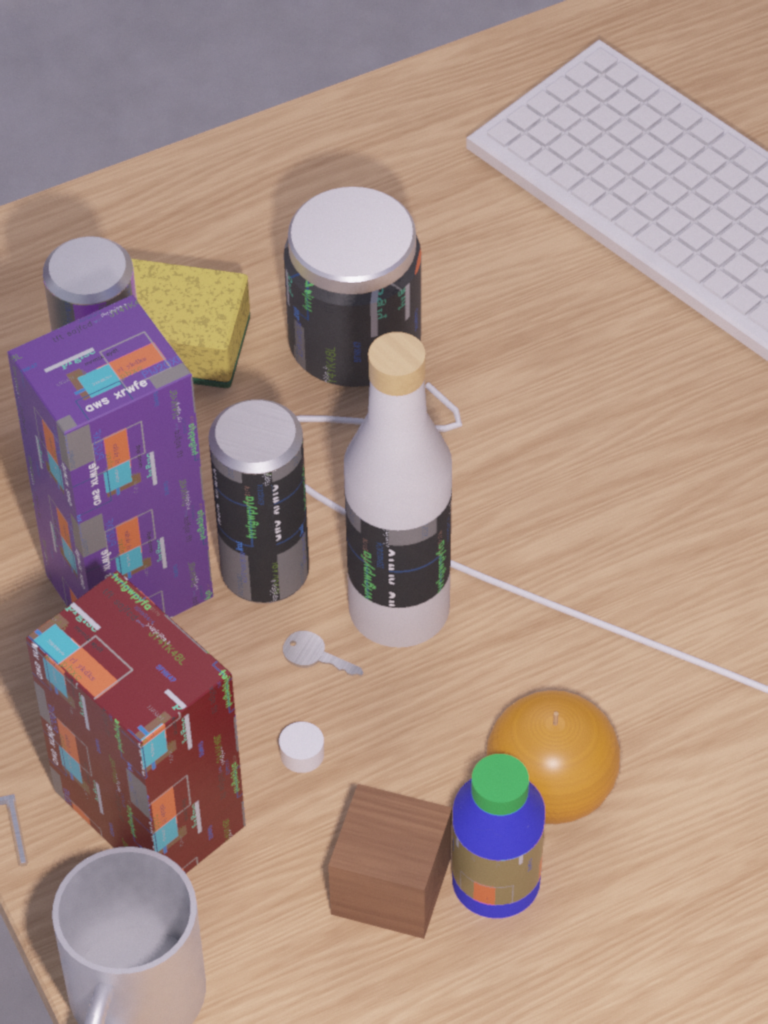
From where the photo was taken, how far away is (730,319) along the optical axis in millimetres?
1847

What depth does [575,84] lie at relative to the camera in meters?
1.973

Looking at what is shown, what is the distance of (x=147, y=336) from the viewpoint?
1588 millimetres

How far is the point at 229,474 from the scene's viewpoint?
5.373 feet

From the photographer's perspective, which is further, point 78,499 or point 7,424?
point 7,424

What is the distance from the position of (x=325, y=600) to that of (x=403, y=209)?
246mm

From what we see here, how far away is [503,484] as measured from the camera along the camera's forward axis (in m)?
1.787

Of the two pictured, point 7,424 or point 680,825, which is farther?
point 7,424

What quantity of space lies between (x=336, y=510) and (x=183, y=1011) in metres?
0.355

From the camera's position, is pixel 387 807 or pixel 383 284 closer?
pixel 387 807

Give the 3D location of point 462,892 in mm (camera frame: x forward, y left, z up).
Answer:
(1602, -43, -208)

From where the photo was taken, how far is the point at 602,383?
1.834 meters

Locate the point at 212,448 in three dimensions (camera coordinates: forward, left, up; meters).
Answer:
(1.640, 0.096, 0.036)

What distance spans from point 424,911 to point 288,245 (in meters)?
0.442

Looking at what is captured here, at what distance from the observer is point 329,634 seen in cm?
172.2

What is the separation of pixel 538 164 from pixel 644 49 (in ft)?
0.482

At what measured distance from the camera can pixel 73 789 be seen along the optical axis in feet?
5.343
